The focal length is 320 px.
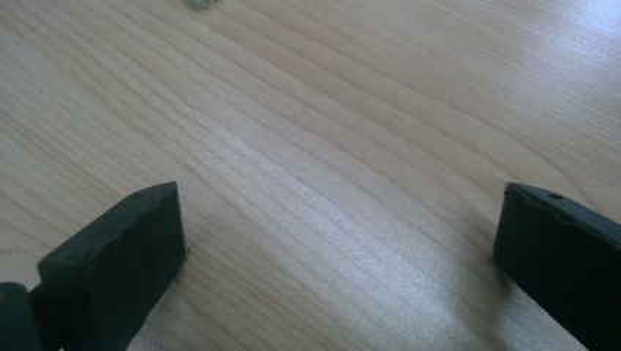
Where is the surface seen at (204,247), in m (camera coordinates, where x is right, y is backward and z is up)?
(-0.032, -0.098, -0.022)

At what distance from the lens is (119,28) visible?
142 mm

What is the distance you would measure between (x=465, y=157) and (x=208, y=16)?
0.410ft

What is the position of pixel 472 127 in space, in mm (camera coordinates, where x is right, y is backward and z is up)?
(60, -117, 18)

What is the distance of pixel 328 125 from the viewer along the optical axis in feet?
0.386

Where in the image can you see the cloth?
(199,3)

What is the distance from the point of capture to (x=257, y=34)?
0.457 feet

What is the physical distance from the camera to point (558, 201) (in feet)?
0.237

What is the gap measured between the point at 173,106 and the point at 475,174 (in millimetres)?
113

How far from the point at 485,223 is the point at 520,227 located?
25 millimetres

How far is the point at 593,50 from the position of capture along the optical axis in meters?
0.135

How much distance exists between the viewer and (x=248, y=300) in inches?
3.59

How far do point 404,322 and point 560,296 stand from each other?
0.037m

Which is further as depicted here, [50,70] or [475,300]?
[50,70]

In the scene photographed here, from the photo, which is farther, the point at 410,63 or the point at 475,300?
the point at 410,63

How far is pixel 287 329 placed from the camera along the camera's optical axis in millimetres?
88

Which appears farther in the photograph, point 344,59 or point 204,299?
point 344,59

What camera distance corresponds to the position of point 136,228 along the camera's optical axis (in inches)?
2.55
